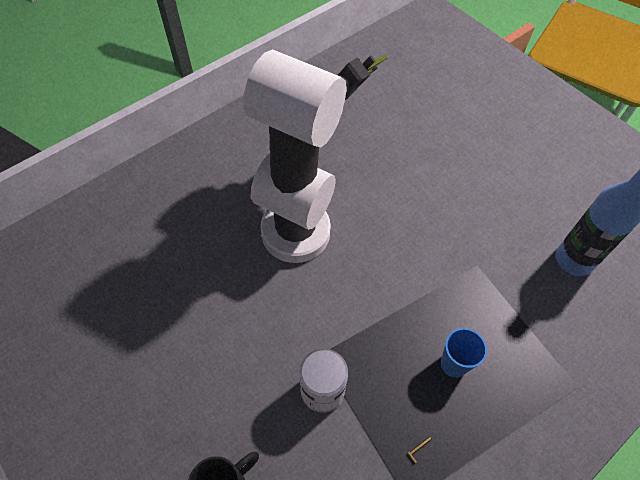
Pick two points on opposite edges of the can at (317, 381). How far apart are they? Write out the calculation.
Actual span ~ 6.9 cm
Opposite edges: (300, 381), (346, 381)
Span in the image = 346 - 300 = 46 px
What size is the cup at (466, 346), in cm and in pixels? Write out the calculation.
Actual span ~ 7.7 cm
Opposite edges: (441, 363), (481, 338)
Span in the image = sqrt((481 - 441)**2 + (363 - 338)**2) = 47 px
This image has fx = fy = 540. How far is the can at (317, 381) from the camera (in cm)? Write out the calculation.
Distance from the camera = focal length * actual span / span in the image = 540 * 6.9 / 46 = 81.0 cm
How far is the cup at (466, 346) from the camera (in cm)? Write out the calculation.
Distance from the camera = focal length * actual span / span in the image = 540 * 7.7 / 47 = 88.5 cm
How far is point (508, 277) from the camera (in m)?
1.03
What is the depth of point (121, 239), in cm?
106.3
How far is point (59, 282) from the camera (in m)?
1.01
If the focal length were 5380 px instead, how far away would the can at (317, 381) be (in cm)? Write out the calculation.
Distance from the camera = focal length * actual span / span in the image = 5380 * 6.9 / 46 = 807.0 cm
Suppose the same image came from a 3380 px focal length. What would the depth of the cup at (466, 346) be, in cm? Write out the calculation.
Distance from the camera = focal length * actual span / span in the image = 3380 * 7.7 / 47 = 553.7 cm
